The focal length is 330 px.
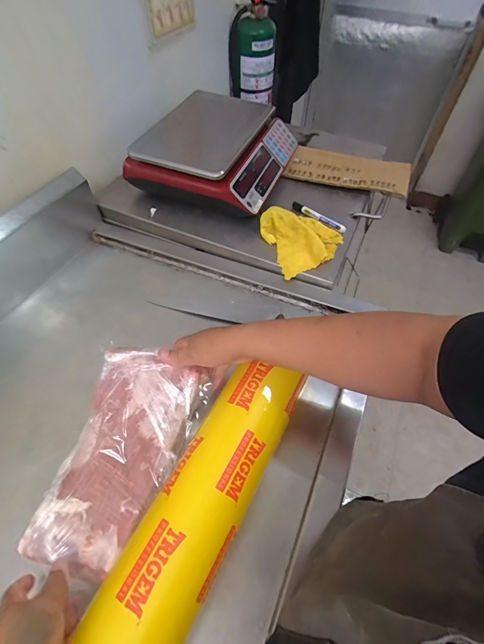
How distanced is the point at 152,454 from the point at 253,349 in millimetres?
203

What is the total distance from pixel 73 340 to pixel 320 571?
0.54 meters

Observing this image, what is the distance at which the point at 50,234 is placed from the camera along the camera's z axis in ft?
2.37

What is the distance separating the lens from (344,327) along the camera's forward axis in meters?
0.38

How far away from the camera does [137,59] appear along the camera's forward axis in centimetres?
77.7

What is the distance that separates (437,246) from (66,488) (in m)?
2.37

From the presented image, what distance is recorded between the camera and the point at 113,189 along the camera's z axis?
832mm

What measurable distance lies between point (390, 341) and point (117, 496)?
37.7 cm

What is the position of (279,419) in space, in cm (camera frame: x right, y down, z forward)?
(5.2, 13.4, 44.5)

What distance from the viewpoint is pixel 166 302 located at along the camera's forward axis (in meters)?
0.67

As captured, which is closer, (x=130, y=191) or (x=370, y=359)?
(x=370, y=359)

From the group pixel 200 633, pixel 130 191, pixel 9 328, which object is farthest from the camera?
pixel 130 191

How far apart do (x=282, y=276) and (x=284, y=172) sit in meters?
0.35

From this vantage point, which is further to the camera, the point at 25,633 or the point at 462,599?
the point at 25,633

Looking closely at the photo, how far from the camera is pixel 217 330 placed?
17.94 inches

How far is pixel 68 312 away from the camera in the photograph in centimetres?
66.6

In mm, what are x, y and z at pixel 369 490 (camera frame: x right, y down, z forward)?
(505, 669, 1290)

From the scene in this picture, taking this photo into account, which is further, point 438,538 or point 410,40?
point 410,40

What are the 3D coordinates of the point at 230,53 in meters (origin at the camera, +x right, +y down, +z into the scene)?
(-0.041, -0.929, 1.124)

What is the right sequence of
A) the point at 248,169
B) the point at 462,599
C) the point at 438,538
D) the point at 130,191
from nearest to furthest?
the point at 462,599
the point at 438,538
the point at 248,169
the point at 130,191

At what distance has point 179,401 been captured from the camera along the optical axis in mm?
470

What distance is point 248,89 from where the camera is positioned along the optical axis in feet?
3.94

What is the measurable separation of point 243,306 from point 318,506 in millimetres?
363
